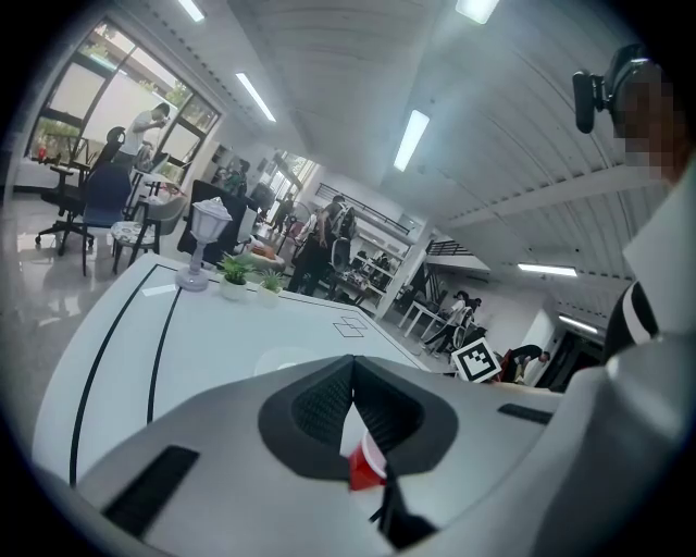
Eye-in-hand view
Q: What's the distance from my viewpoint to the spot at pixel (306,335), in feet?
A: 1.2
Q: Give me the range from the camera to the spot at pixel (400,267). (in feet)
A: 11.8
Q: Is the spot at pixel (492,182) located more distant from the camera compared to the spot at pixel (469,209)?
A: No
